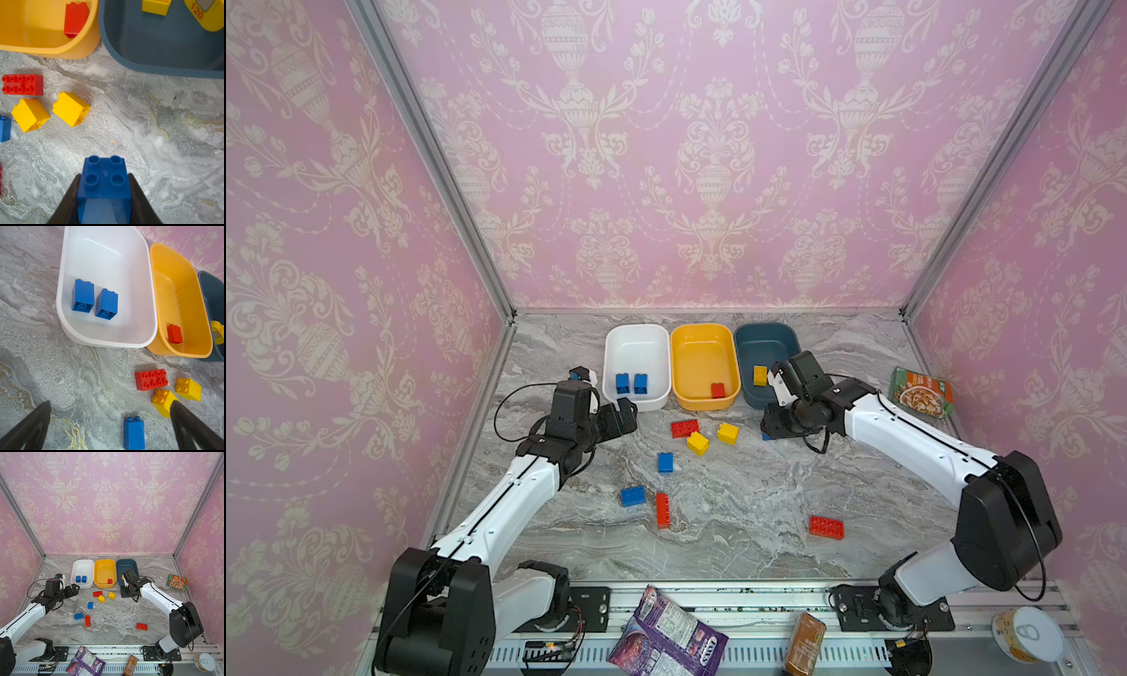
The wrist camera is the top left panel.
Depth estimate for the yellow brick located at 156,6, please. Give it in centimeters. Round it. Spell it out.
fifteen centimetres

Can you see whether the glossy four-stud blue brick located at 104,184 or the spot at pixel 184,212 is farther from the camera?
the spot at pixel 184,212

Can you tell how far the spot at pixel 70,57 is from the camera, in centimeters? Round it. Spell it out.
seventeen centimetres

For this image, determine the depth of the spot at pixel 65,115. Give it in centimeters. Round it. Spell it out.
seventeen centimetres

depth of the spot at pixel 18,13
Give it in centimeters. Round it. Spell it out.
nineteen centimetres

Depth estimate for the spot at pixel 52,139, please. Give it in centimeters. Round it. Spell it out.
twenty-two centimetres

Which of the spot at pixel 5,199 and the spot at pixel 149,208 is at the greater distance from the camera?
the spot at pixel 5,199

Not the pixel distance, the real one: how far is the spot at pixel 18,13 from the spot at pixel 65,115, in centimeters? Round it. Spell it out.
eighteen centimetres

